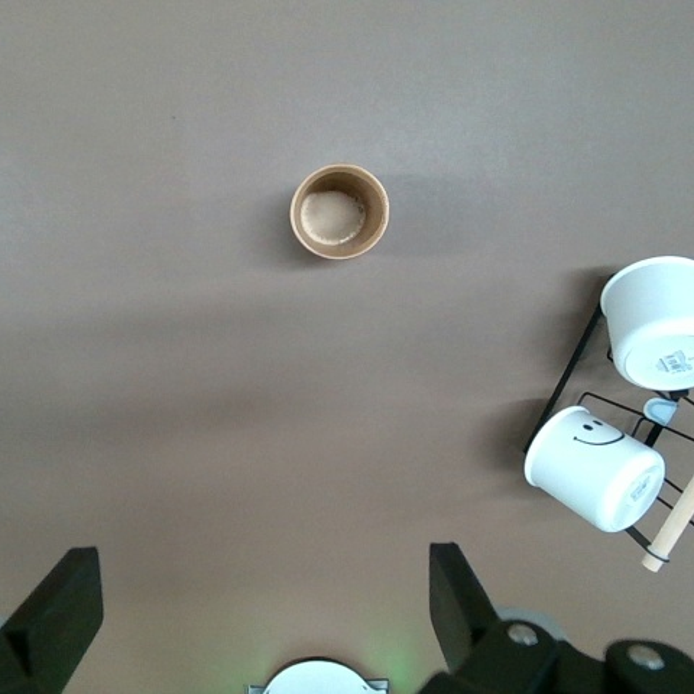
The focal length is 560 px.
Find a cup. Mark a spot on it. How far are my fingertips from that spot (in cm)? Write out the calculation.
Where the fingertips would meet: pixel (267, 553), depth ≈ 16.4 cm
Cup: pixel (592, 466), depth ≈ 49.1 cm
Ahead = object depth - fingertip depth = 49.1 - 16.4 = 32.7 cm
Right of the fingertips ≈ 26.5 cm
Down from the fingertips ≈ 4.4 cm
Straight-line distance = √(ahead² + right² + down²) = √(32.7² + 26.5² + 4.4²) = 42.3 cm
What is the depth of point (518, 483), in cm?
65.4
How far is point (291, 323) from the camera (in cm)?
61.5
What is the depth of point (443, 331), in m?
0.61
